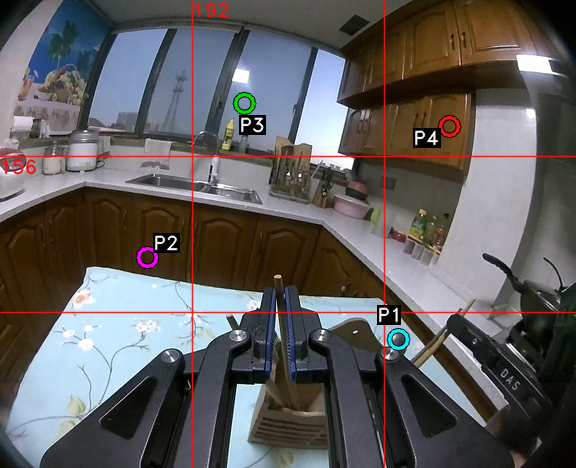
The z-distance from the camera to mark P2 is 112.3 cm.
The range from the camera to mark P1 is 21.1 cm.
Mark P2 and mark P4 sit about 168.4 cm from each other.
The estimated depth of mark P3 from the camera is 158.1 cm.
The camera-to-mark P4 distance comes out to 66.5 cm.
